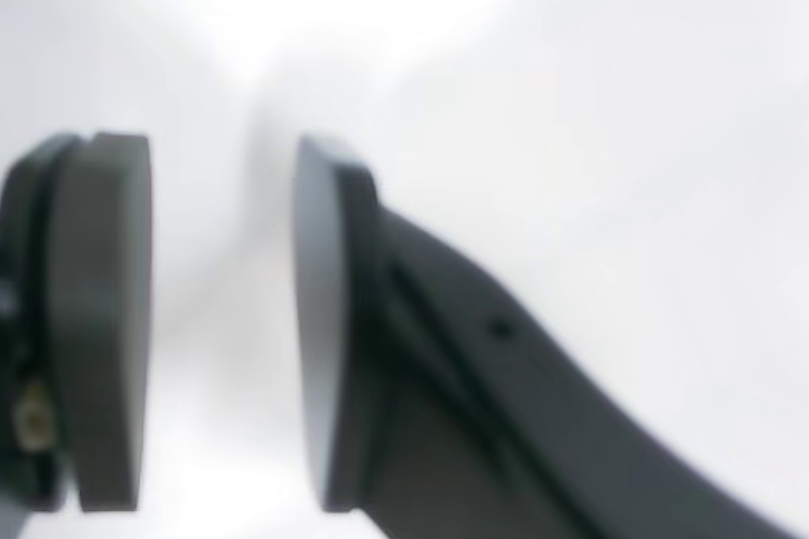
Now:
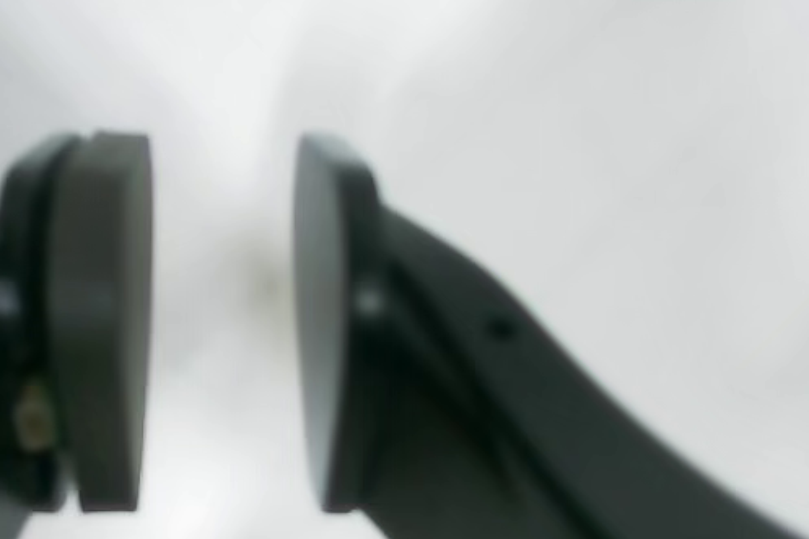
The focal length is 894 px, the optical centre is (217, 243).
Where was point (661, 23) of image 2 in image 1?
out of view
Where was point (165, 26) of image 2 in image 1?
[315, 44]
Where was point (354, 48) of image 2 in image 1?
[535, 90]
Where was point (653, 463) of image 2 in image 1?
on the gripper
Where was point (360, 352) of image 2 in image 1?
on the gripper
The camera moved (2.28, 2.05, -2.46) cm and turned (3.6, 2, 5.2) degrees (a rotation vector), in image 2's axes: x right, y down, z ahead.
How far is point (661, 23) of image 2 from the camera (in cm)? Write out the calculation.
Same point in image 1: out of view, so can't triangulate
Depth by eye ≈ 20.0 cm
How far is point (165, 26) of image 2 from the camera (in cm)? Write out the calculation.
Same point in image 1: (315, 44)
Lens distortion: small
Without the rotation = (315, 44) rotated by (-3.6, -2, -5.2) degrees = (267, 96)
Parallax in x = 267 − 165 = 102 px
Pixels from centre = 267 − 217 = 50 px
Depth = (focal length × move right − pixels from centre × move ahead) ÷ parallax = (894 × 2.28 − 50 × (-2.46)) ÷ 102 = (2038.32 − (-123)) ÷ 102 = 2161.32 ÷ 102 = 21.2 cm
